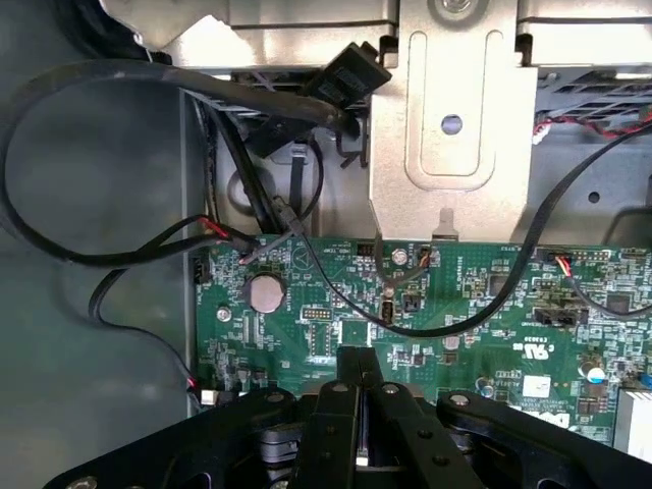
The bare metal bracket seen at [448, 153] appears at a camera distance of 122 mm.
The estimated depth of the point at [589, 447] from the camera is 81 mm.
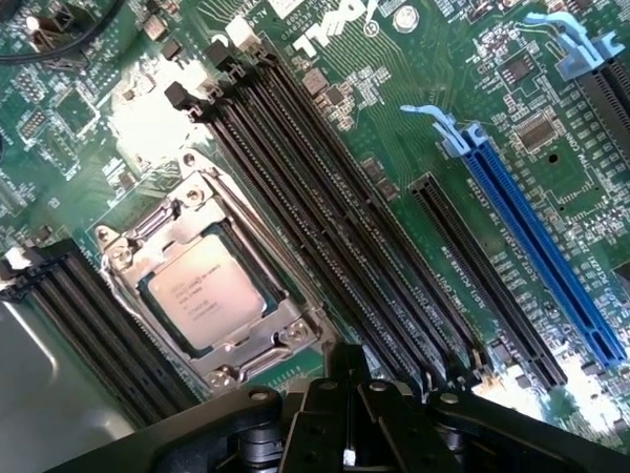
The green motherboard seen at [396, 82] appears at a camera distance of 143 mm.
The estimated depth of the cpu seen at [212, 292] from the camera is 171 mm.
